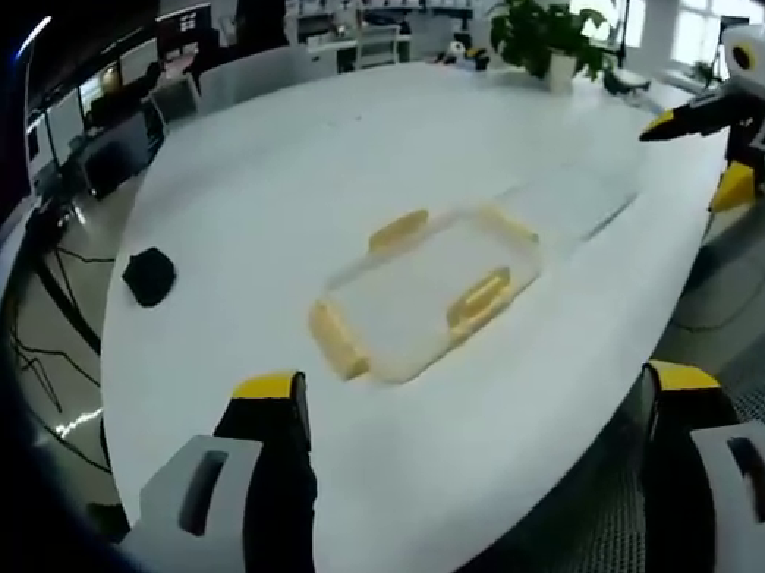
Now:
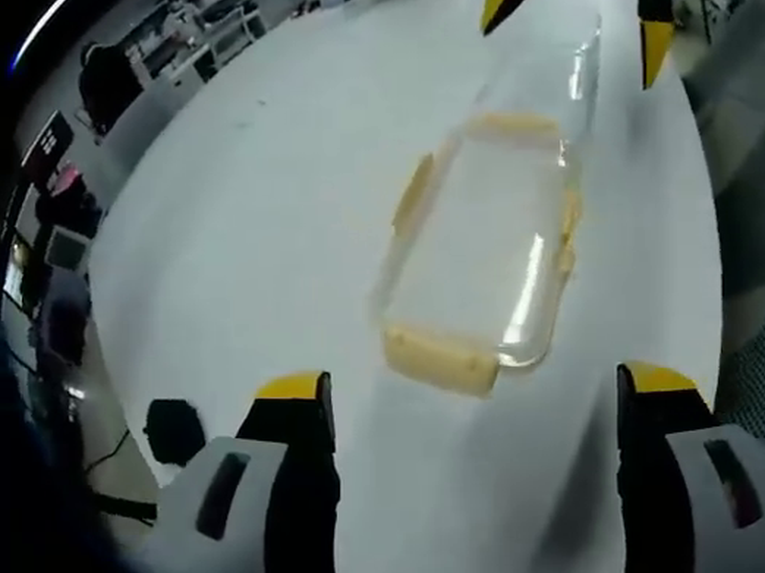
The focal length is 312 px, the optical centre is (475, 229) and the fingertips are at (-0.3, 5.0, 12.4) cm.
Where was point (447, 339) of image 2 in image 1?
[348, 326]
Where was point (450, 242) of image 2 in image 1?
[401, 275]
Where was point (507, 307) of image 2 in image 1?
[403, 336]
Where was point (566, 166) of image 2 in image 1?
[526, 270]
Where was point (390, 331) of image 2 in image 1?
[321, 301]
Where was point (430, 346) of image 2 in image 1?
[335, 323]
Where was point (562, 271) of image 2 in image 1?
[455, 333]
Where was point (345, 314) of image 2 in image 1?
[307, 278]
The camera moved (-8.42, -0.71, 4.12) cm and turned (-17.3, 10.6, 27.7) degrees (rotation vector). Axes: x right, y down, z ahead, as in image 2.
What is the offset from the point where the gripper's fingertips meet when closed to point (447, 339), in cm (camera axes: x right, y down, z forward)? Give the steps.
In image 1: (348, 326)
Lens distortion: large, but it has little effect on this depth
With the camera's turn undone = (348, 326) rotated by (17.3, -10.6, -27.7) degrees = (329, 297)
Disparity in x = 329 − 447 = -118 px
Pixels from centre = 329 − 475 = -146 px
Depth = (focal length × move right − pixels from centre × move ahead) / disparity = (312 × (-8.42) − (-146) × 4.12) / (-118) = (-2627.04 − (-601.52)) / (-118) = -2025.52 / (-118) = 17.2 cm
Right of the camera ≈ -1.6 cm
Down from the camera ≈ 6.3 cm
From the fingertips = (right, down, depth) − fingertips = (-1.6, 6.3, 17.2) − (-0.3, 5.0, 12.4) = (-1.3, 1.3, 4.8) cm
Would the fingertips close on that exact spot? no
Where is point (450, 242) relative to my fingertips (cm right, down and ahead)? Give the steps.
In image 1: (401, 275)
Lens distortion: small
With the camera's turn undone = (401, 275) rotated by (17.3, -10.6, -27.7) degrees = (349, 228)
Disparity in x = 349 − 450 = -101 px
Pixels from centre = 349 − 475 = -126 px
Depth = (focal length × move right − pixels from centre × move ahead) / disparity = (312 × (-8.42) − (-126) × 4.12) / (-101) = (-2627.04 − (-519.12)) / (-101) = -2107.92 / (-101) = 20.9 cm
Right of the camera = (x − centre x) × depth / focal length = (450 − 475) × 20.9 / 312 = -1.7 cm
Down from the camera = (y − centre y) × depth / focal length = (242 − 229) × 20.9 / 312 = 0.9 cm
From the fingertips = (right, down, depth) − fingertips = (-1.7, 0.9, 20.9) − (-0.3, 5.0, 12.4) = (-1.4, -4.1, 8.5) cm
Would the fingertips close on that exact spot? no
